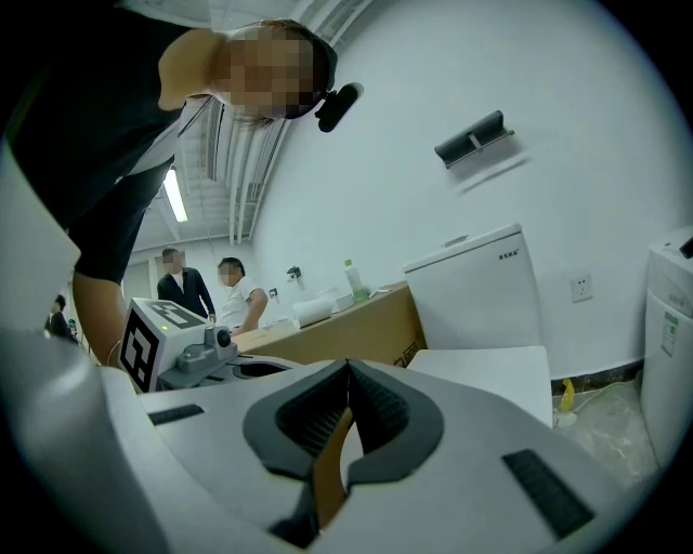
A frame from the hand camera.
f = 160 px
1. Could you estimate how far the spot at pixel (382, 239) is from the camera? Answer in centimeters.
85.2
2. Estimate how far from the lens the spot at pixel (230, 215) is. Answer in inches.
94.2
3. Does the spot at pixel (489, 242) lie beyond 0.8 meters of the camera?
no
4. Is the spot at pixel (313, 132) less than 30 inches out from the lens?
no
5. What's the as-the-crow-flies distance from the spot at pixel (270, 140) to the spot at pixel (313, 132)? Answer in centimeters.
81.4
